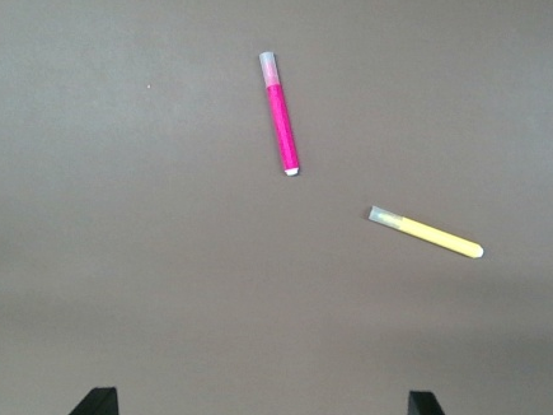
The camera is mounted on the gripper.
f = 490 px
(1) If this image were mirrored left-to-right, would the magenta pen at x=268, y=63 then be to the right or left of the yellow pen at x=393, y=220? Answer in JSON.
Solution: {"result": "right"}
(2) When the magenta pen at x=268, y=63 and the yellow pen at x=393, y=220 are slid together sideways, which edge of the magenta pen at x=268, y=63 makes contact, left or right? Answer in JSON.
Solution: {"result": "right"}
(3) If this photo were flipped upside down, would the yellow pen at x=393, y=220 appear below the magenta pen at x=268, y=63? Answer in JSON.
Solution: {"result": "no"}
